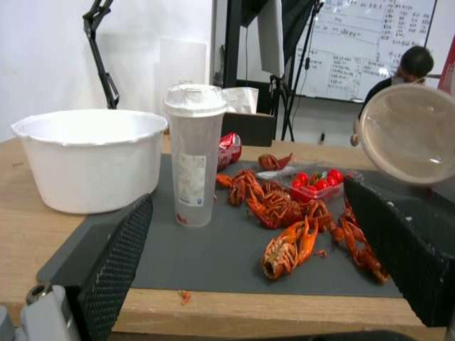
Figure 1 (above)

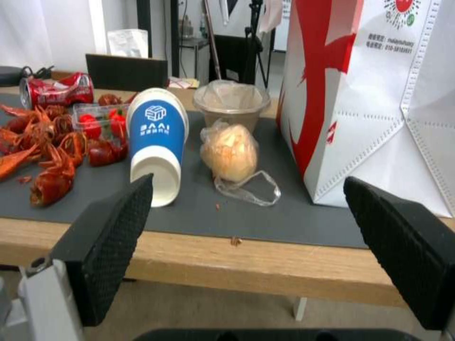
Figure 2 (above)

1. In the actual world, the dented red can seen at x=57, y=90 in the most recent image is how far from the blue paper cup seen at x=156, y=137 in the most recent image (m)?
About 0.408 metres apart.
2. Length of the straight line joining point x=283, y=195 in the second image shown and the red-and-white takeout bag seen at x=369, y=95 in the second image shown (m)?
My estimate is 0.137 metres.
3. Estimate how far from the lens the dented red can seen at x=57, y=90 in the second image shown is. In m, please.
The camera is 0.518 metres from the dented red can seen at x=57, y=90 in the second image shown.
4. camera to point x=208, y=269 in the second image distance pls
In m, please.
Point x=208, y=269 in the second image sits about 0.218 metres away.
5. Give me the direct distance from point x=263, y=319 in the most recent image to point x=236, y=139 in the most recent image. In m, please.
About 0.959 metres, straight-line.
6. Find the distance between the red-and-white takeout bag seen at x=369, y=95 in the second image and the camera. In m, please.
Maybe 0.259 metres.
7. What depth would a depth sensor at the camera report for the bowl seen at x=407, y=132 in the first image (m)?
Close to 0.508 metres.
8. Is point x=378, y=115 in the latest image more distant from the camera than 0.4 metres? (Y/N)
N
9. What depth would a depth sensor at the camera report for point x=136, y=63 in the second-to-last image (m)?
0.781 metres.
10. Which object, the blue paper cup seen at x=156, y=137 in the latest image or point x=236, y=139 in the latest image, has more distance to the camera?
Point x=236, y=139 in the latest image sits farther back.
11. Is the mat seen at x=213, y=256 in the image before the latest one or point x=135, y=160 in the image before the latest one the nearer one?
the mat seen at x=213, y=256 in the image before the latest one
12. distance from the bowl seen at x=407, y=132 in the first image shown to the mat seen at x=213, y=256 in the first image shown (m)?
I get 0.492 metres.
